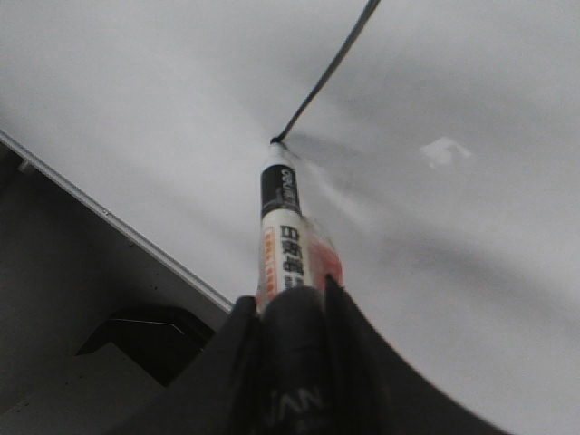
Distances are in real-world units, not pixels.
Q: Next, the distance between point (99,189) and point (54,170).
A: 6.6 centimeters
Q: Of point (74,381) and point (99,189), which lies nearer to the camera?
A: point (99,189)
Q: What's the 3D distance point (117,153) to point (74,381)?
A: 58.0 centimeters
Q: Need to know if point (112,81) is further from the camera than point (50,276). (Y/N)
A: N
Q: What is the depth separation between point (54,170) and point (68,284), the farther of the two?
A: 74.0 centimeters
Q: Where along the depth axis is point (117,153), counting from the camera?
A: 31.3 centimeters
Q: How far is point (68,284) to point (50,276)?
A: 5.4 centimeters
